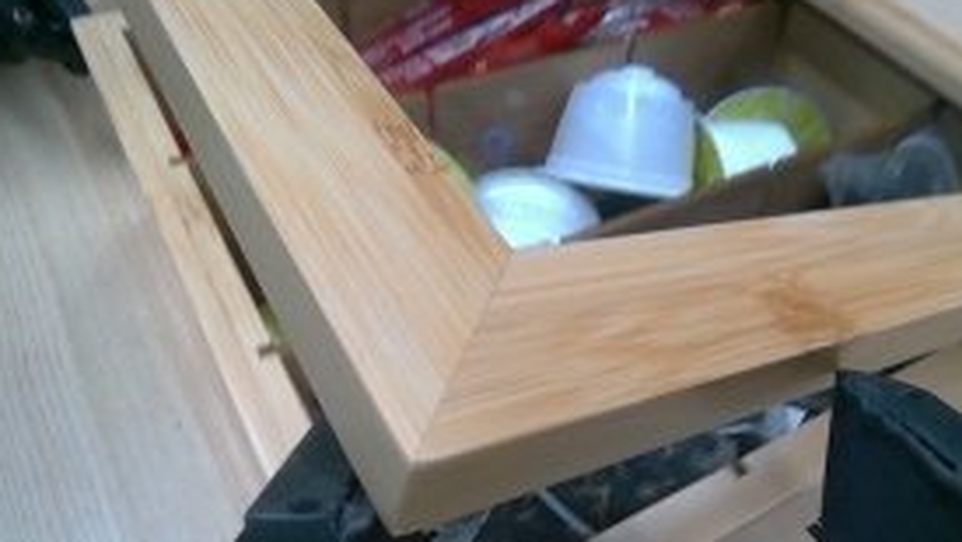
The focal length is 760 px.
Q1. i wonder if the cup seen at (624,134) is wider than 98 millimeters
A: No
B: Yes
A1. A

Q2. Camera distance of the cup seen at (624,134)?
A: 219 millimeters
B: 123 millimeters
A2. A

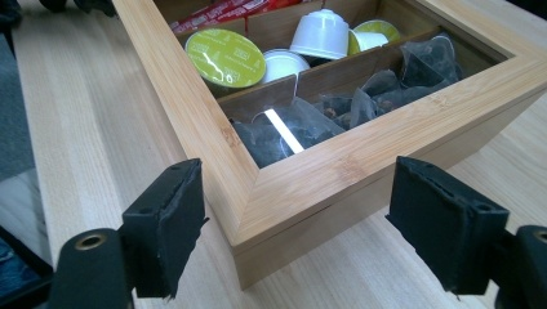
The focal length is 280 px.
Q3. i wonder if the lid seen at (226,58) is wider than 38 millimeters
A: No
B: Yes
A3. B

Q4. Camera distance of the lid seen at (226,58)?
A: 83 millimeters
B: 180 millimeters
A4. B

